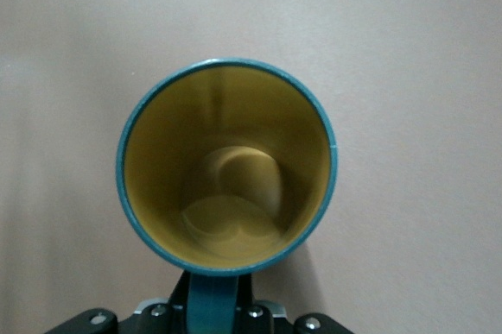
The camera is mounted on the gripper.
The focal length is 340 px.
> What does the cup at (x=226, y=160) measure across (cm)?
Something like 6.7 centimeters.
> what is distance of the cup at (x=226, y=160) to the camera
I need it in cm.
20.6 centimeters or so.
